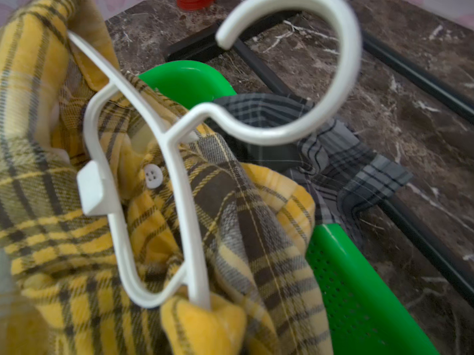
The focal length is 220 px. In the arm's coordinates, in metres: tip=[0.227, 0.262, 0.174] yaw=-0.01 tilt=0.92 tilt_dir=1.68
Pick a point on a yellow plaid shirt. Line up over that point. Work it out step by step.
Yellow plaid shirt: pixel (62, 300)
Spot straight below the gripper: (206, 283)
Offset right in the image ≈ -0.051 m
Offset up in the image ≈ -0.005 m
Image right, in the arm's axes = (cos(yaw), sin(yaw)) = (cos(-0.01), sin(-0.01)) = (1.000, -0.010)
Image up, in the arm's axes = (-sin(yaw), cos(yaw)) = (0.010, 1.000)
Move = offset right × image right + offset up × image up = -0.051 × (1.000, -0.010) + (-0.005) × (0.010, 1.000) = (-0.051, -0.004) m
Target = tip + move = (0.227, 0.262) + (-0.051, -0.004) = (0.176, 0.258) m
Distance to move = √((-0.051)² + (-0.004)²) = 0.051 m
Lined up already (within 0.02 m)? 0.051 ≥ 0.02, so no
